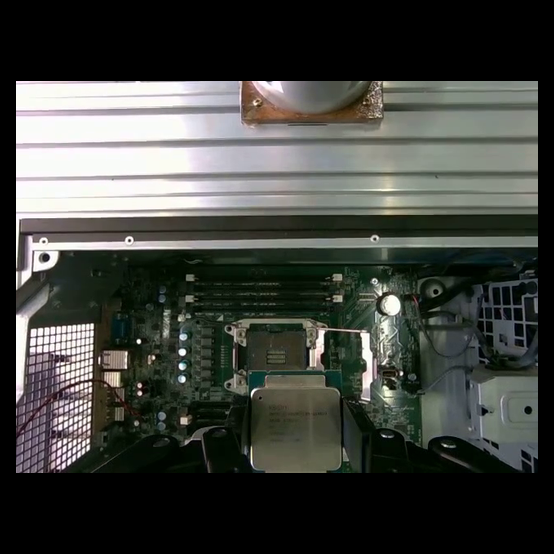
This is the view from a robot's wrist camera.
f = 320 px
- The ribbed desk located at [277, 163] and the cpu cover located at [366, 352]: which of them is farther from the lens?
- The ribbed desk is farther.
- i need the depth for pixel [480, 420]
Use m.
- It's 0.236m away.
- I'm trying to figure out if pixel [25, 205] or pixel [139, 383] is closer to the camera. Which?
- Pixel [139, 383] is in front.
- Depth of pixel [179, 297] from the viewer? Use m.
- Depth: 0.326m.
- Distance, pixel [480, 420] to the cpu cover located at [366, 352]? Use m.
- Close to 0.094m.
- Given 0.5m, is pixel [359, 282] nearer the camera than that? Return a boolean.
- True
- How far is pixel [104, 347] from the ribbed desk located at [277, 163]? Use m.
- That's roughly 0.260m.
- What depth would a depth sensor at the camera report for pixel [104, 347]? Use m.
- Depth: 0.302m.
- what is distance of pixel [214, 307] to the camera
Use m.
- 0.326m.
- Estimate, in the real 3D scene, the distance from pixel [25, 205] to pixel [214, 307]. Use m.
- About 0.248m, straight-line.
